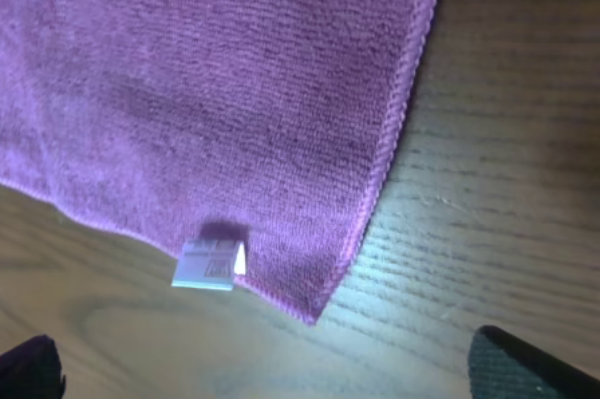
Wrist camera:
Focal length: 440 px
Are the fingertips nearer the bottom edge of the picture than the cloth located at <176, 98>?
yes
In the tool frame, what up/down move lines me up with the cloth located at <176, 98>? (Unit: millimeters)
up 43 millimeters
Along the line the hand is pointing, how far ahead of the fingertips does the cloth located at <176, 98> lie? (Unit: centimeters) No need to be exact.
8 centimeters
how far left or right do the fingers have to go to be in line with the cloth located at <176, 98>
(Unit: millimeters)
left 27 millimeters
